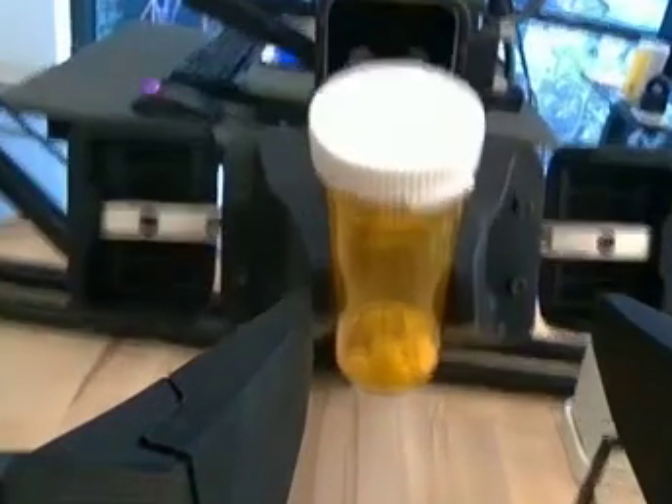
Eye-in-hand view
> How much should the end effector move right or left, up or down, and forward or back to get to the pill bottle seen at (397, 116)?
1.1 cm left / 3.6 cm up / 0.3 cm back.
